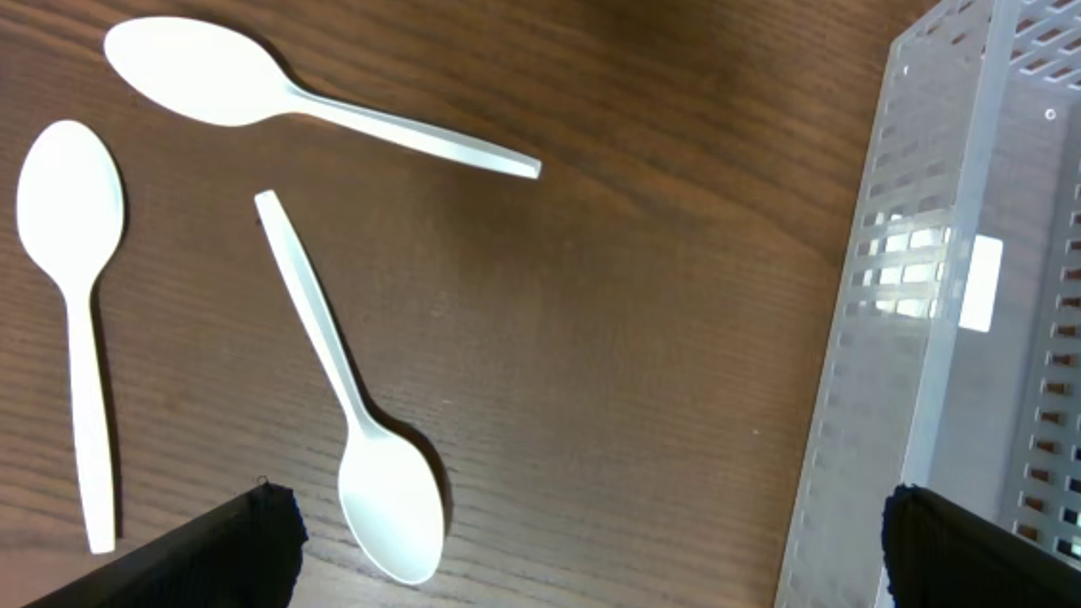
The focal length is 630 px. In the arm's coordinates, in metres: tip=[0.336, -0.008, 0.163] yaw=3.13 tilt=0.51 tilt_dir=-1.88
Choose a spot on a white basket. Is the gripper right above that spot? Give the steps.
White basket: pixel (1026, 213)
Spot straight below the gripper: (514, 392)
Offset right in the picture ≈ 0.247 m
Offset up in the picture ≈ 0.087 m
Picture right, in the arm's axes = (cos(yaw), sin(yaw)) = (cos(3.13), sin(3.13)) = (-1.000, 0.012)
Picture up, in the arm's axes = (-sin(yaw), cos(yaw)) = (-0.012, -1.000)
Move = offset right × picture right + offset up × picture up = 0.247 × (-1.000, 0.012) + 0.087 × (-0.012, -1.000) = (-0.248, -0.084) m
Target = tip + move = (0.336, -0.008) + (-0.248, -0.084) = (0.088, -0.092) m
Distance to move = √((-0.248)² + (-0.084)²) = 0.262 m
Lined up (within 0.02 m)? 0.262 ≥ 0.02, so no
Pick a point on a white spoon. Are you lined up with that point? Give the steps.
White spoon: pixel (71, 200)
Spot straight below the gripper: (514, 392)
Offset right in the picture ≈ -0.177 m
Offset up in the picture ≈ 0.076 m
Picture right, in the arm's axes = (cos(yaw), sin(yaw)) = (cos(3.13), sin(3.13)) = (-1.000, 0.012)
Picture up, in the arm's axes = (-sin(yaw), cos(yaw)) = (-0.012, -1.000)
Move = offset right × picture right + offset up × picture up = -0.177 × (-1.000, 0.012) + 0.076 × (-0.012, -1.000) = (0.176, -0.078) m
Target = tip + move = (0.336, -0.008) + (0.176, -0.078) = (0.512, -0.086) m
Distance to move = √(0.176² + (-0.078)²) = 0.193 m
Lined up (within 0.02 m)? 0.193 ≥ 0.02, so no
